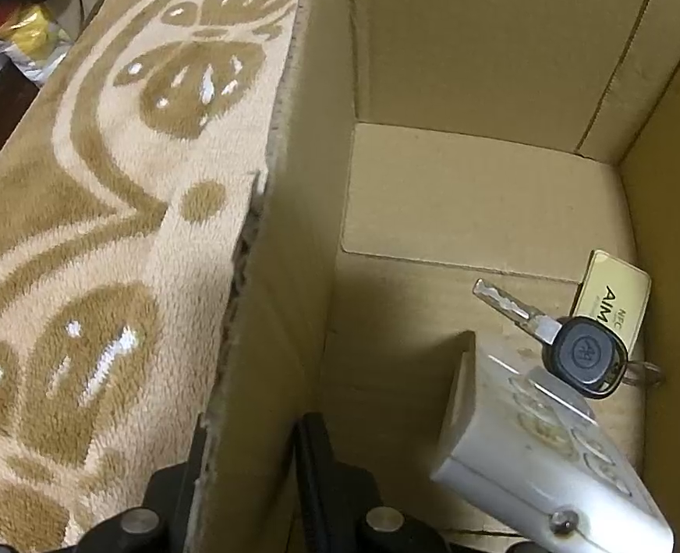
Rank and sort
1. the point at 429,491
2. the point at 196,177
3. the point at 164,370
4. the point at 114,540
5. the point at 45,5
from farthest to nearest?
the point at 45,5, the point at 196,177, the point at 164,370, the point at 429,491, the point at 114,540

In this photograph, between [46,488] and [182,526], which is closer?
[182,526]

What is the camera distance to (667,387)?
0.150 metres

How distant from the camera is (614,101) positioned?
17.2cm

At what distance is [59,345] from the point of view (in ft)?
0.674

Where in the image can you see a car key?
[570, 342]

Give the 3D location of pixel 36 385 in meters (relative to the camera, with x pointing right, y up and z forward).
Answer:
(-0.146, -0.052, 0.196)

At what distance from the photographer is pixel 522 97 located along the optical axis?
7.30 inches

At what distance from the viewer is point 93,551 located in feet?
0.197

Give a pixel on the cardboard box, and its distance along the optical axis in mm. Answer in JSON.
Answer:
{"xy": [267, 295], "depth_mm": 88}

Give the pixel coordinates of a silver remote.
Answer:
(547, 475)

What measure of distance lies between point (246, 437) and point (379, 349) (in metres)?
0.099

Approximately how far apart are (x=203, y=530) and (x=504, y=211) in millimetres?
177

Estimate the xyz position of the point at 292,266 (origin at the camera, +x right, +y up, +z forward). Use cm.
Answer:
(-1.1, 0.2, 10.8)

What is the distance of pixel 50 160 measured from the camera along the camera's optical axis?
0.865 feet

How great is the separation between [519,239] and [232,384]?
15.6cm

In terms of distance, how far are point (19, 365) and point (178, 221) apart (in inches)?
4.38

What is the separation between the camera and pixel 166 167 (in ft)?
0.814

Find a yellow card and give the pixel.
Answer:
(614, 295)

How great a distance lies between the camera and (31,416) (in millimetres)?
188
